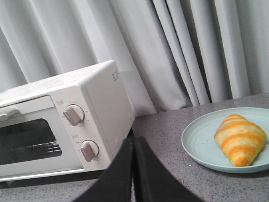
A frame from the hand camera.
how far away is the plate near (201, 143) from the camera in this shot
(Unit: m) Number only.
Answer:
0.428
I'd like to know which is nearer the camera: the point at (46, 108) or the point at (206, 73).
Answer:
point at (46, 108)
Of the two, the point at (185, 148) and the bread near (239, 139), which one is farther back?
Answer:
point at (185, 148)
